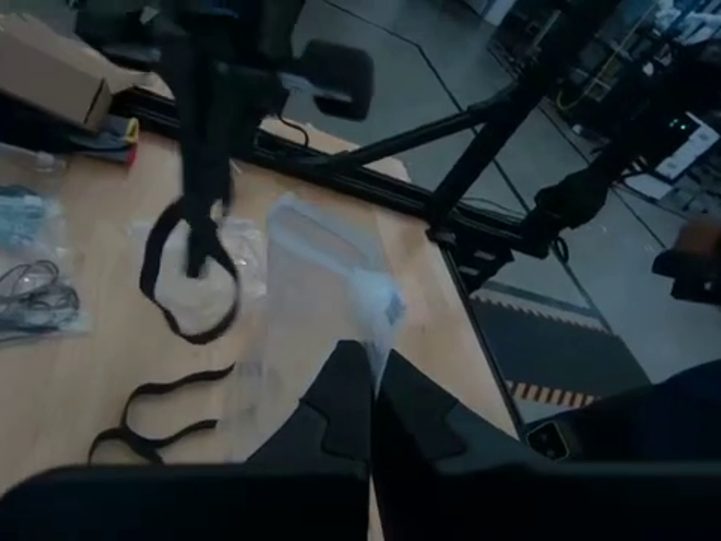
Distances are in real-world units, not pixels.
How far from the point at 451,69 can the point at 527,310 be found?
3093 millimetres

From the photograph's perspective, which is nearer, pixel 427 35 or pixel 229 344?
pixel 229 344

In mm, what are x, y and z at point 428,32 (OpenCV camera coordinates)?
(725, -2571, 5319)

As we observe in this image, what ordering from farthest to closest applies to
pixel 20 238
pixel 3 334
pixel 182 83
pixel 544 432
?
pixel 544 432
pixel 20 238
pixel 3 334
pixel 182 83

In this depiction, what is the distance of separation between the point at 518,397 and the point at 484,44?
5.164 metres

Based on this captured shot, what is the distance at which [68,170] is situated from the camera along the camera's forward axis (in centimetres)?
52.1

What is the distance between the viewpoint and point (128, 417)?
374 millimetres

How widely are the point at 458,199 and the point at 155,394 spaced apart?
0.599 meters

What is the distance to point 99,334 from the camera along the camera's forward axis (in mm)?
410

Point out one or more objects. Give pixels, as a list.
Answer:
- clear bag (367,334)

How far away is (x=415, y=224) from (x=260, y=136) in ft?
0.967

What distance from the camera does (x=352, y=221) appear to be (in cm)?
74.5

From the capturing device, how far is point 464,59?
5215 millimetres

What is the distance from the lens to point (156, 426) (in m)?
0.381

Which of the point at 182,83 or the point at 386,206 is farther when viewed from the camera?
the point at 386,206

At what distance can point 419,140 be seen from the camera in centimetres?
74.5

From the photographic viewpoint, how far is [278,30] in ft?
0.945

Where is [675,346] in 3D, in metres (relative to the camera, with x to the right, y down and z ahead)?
(1.787, 0.434, 2.899)
